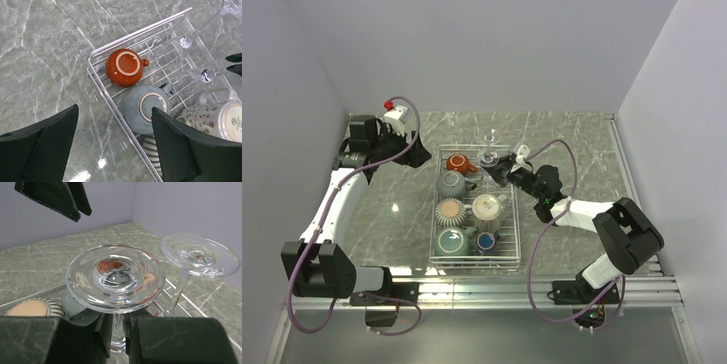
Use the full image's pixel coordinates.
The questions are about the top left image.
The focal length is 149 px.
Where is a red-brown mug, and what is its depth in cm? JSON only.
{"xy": [124, 68], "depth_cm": 29.3}
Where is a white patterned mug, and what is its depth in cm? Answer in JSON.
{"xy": [215, 119], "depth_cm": 26.6}
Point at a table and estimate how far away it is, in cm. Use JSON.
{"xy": [45, 56], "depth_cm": 35.9}
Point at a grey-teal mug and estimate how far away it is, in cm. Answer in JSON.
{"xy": [145, 108], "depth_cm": 25.7}
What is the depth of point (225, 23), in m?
0.54
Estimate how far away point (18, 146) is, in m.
0.06
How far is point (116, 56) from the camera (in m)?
0.29
